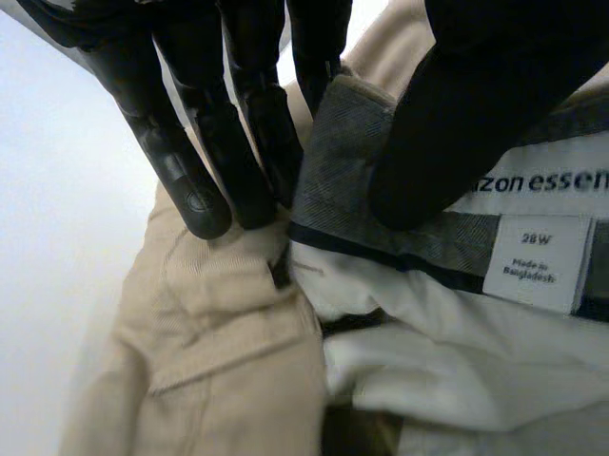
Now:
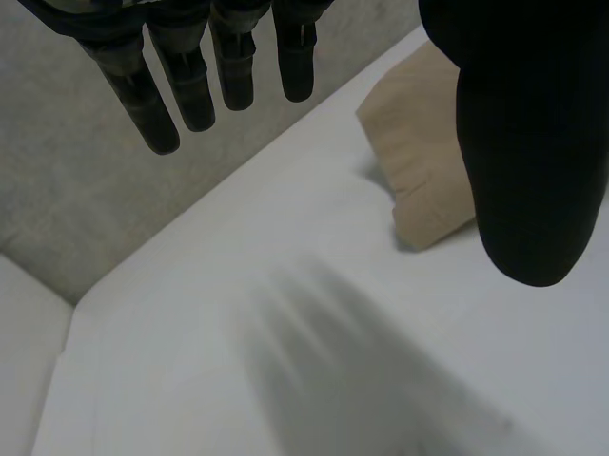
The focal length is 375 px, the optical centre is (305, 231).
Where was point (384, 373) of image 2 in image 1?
out of view
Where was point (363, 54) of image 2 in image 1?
out of view
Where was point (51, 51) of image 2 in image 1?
out of view
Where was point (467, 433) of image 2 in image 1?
out of view
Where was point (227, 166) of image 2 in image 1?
out of view
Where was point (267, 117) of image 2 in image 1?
out of view
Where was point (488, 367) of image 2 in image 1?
out of view
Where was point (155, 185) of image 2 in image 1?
out of view
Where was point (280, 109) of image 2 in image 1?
out of view
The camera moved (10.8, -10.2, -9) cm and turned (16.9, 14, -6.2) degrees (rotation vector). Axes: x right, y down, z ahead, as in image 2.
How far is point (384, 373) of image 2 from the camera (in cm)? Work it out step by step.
In image 1: out of view, so can't triangulate
Depth by eye ~ 20.8 cm
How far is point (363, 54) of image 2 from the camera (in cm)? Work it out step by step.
In image 1: out of view, so can't triangulate
Depth by eye ~ 72.8 cm
